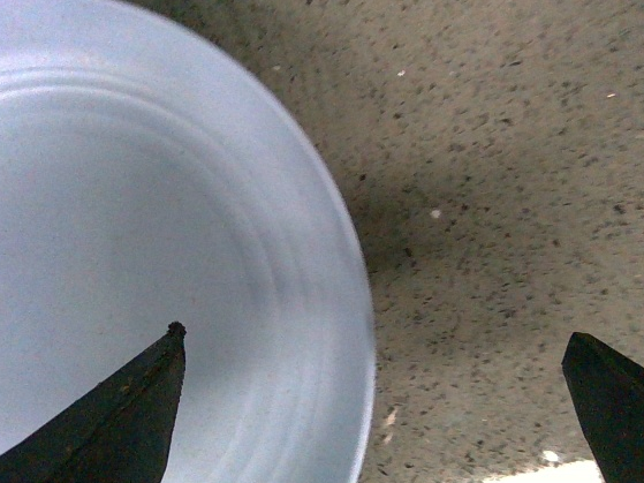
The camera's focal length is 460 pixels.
Depth reading at the spot at [227, 146] (m)? Reply in plain English.
0.149 metres from the camera.
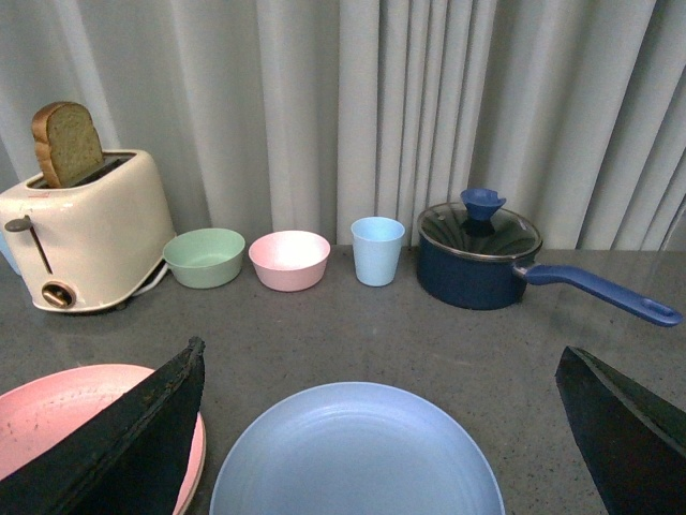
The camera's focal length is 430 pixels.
Depth reading at the spot at [644, 126] (m)? Reply in plain English.
0.599 metres from the camera.
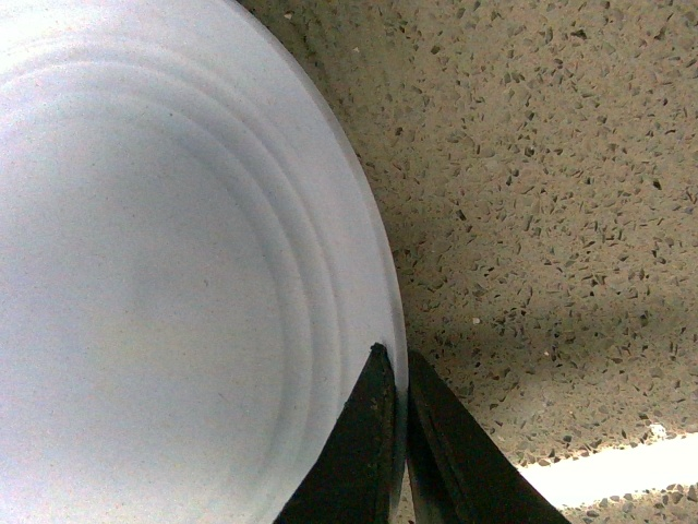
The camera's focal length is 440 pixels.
Depth reading at the spot at [80, 460] (m)? Reply in plain English.
0.132 metres from the camera.
